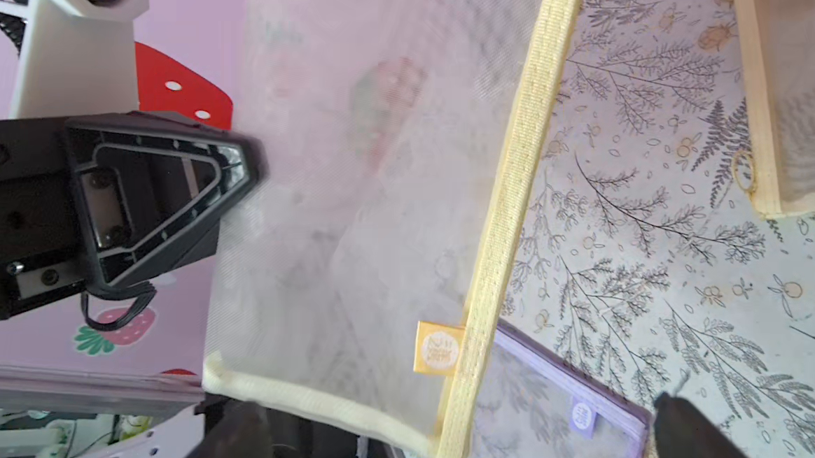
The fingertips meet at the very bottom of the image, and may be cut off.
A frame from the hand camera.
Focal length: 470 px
The lilac pouch near (559, 435) — how much sideways and how much up or down to line up in centimetres? -> Aligning the claw with the lilac pouch near (559, 435) in the gripper frame takes 6.8 cm right and 22.0 cm down.
What advance is still needed to bring the fingertips level with the lilac pouch near (559, 435) in centimetres? -> Depth-wise, along the approach, the lilac pouch near (559, 435) lies in front of the fingers by 15.4 cm.
